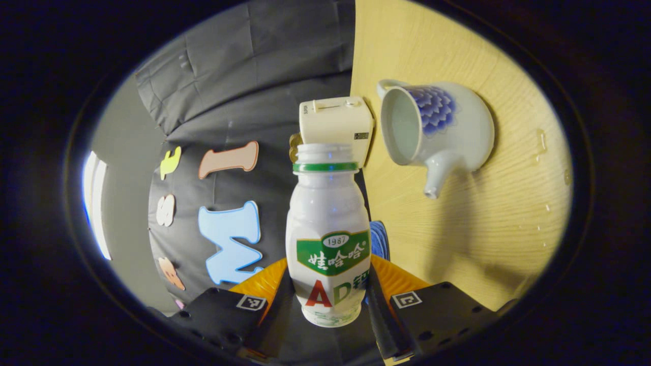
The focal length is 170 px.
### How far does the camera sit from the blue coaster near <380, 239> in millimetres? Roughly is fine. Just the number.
357

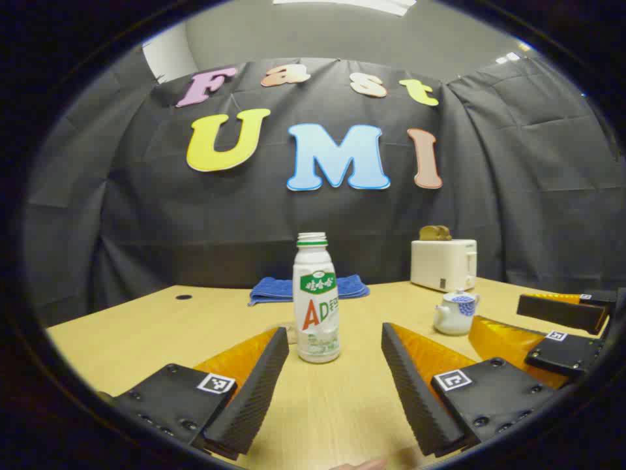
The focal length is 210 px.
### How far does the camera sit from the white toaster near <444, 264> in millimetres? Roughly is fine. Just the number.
527

